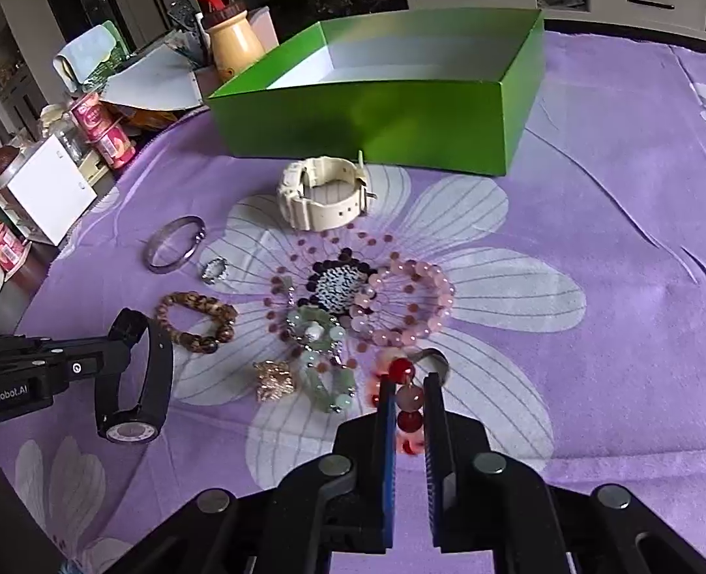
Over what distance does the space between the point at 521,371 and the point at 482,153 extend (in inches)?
6.03

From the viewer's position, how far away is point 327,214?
0.844 feet

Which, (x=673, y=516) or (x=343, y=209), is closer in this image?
(x=673, y=516)

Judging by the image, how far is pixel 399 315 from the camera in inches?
8.55

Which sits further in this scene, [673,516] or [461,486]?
[673,516]

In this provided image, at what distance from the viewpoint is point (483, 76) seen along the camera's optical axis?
36.2cm

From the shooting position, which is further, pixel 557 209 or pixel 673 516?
pixel 557 209

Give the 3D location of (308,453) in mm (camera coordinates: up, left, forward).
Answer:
(-80, 24, 183)

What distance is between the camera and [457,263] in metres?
0.23

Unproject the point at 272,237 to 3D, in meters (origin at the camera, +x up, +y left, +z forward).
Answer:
(0.036, 0.060, 0.291)

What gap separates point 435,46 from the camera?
39.0 centimetres

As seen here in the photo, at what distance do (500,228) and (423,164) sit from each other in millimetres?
86

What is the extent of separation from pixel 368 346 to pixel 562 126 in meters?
0.24

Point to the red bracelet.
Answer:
(405, 402)

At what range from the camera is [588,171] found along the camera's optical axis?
242mm

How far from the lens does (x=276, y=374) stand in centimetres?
20.4

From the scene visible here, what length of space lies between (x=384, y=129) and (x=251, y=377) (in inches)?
7.56

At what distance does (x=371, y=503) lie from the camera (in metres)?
0.07
